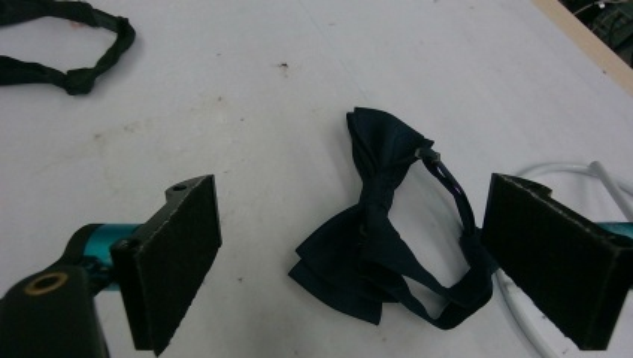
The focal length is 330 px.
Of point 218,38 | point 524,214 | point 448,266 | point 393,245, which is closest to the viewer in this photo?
point 524,214

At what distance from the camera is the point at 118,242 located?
0.06 meters

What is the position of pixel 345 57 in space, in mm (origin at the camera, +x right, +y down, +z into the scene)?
(21, -86, 232)

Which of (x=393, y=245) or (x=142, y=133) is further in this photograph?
(x=142, y=133)

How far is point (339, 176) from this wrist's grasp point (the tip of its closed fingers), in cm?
7.8

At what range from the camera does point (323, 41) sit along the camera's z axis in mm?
236

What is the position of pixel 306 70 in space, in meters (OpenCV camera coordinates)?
(-0.007, -0.073, 0.221)

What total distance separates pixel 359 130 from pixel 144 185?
0.12 m

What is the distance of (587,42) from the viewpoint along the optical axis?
31.2 centimetres

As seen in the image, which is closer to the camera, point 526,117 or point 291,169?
point 291,169

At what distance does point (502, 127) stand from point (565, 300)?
0.594 feet

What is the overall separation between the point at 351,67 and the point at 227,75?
3.34 inches

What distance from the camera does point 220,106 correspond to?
199 millimetres

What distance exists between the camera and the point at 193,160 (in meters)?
0.18

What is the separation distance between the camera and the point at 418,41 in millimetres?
251

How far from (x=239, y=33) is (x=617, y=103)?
11.49 inches

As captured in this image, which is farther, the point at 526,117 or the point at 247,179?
the point at 526,117

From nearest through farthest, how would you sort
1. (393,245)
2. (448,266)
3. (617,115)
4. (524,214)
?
(524,214)
(393,245)
(448,266)
(617,115)

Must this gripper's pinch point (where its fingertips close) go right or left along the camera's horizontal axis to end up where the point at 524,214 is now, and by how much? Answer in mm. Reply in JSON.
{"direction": "right", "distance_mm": 45}

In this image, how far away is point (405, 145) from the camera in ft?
0.61

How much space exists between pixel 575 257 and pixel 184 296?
87 millimetres

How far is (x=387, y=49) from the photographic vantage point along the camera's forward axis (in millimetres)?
241

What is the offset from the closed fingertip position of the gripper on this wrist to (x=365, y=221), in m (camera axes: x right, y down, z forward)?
(0.015, 0.015, 0.045)

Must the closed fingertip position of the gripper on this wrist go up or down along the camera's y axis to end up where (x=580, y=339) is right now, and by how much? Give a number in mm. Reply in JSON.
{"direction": "down", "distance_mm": 27}

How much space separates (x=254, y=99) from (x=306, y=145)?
0.05 metres

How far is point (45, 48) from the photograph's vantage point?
19.9 centimetres

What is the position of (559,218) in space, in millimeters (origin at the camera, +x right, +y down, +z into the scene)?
(54, 9, 72)
